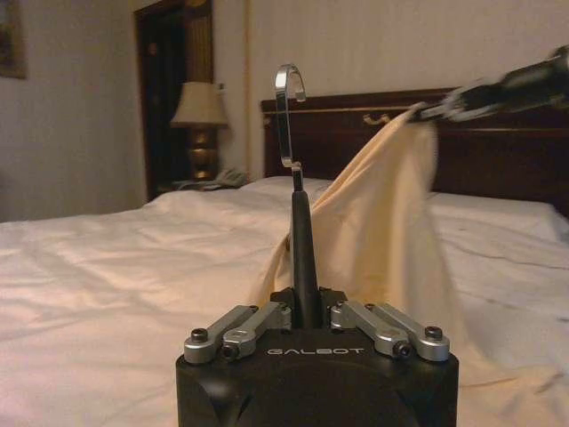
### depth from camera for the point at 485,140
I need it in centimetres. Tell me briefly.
The range from the camera to the point at 485,140 is 168.6 centimetres.

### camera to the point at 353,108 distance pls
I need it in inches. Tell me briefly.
The z-distance from the camera to the point at 353,108 is 81.6 inches.

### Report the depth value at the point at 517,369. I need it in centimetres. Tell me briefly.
The range from the camera to the point at 517,369 is 48.3 centimetres.

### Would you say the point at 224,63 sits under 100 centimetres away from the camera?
nope

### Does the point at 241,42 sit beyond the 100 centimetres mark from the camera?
yep

